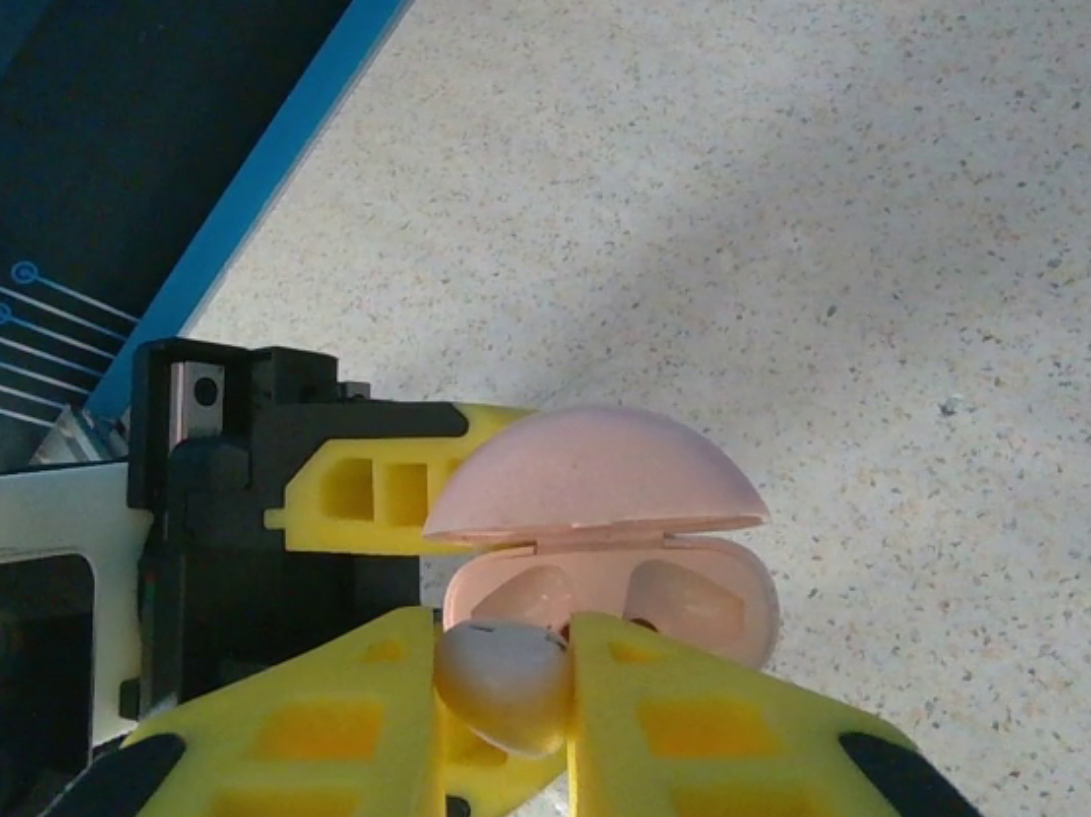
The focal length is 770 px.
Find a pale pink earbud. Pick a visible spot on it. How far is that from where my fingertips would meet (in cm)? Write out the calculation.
Where the fingertips would meet: at (506, 652), depth ≈ 9.3 cm
Pale pink earbud: at (503, 684), depth ≈ 8.1 cm
Ahead = object depth − fingertip depth = 8.1 − 9.3 = -1.2 cm
Right of the fingertips ≈ -0.1 cm
Down from the fingertips ≈ -0.1 cm
Total distance = √(ahead² + right² + down²) = √((-1.2)² + (-0.1)² + (-0.1)²) = 1.2 cm
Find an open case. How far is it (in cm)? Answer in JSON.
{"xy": [670, 605], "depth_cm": 11.2}
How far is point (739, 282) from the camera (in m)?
0.376
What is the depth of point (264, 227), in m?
0.580
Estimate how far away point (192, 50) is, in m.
0.573
